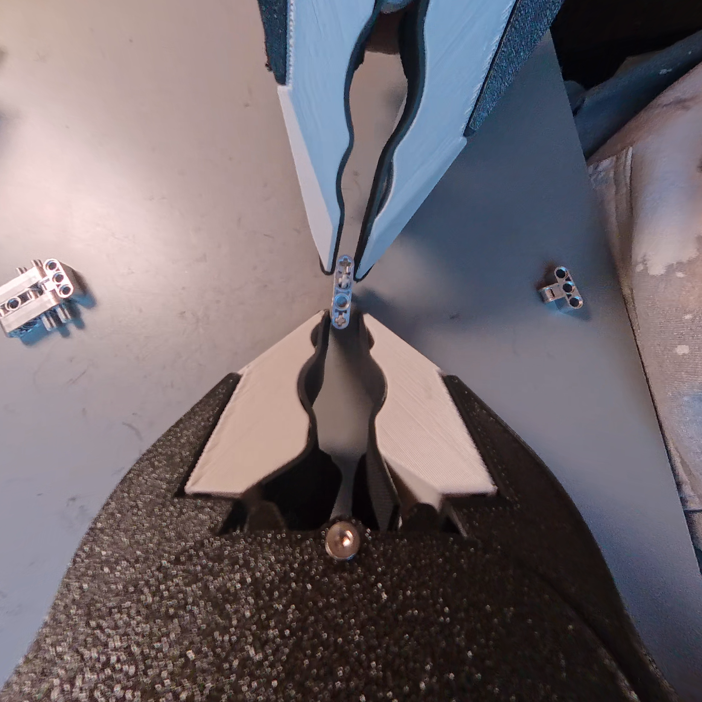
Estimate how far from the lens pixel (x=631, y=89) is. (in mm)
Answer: 194 mm
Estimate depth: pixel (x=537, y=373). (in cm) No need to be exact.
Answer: 15 cm
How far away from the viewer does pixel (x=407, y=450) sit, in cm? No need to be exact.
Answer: 7 cm
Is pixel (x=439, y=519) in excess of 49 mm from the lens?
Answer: Yes
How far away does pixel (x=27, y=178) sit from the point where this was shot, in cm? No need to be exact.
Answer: 17 cm
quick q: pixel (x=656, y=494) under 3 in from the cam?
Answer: No
